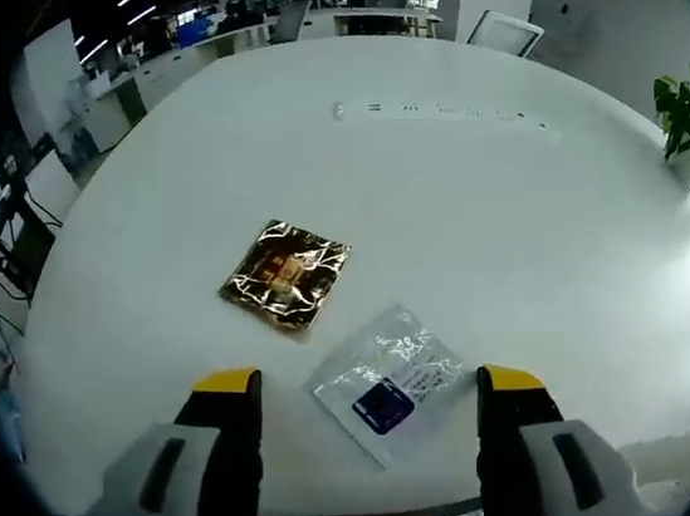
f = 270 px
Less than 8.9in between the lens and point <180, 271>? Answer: yes
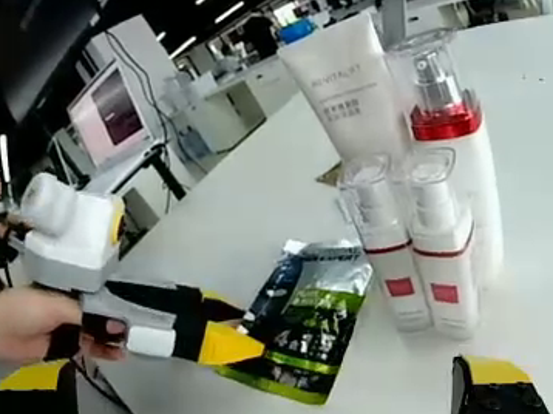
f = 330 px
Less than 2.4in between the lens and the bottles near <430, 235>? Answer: no
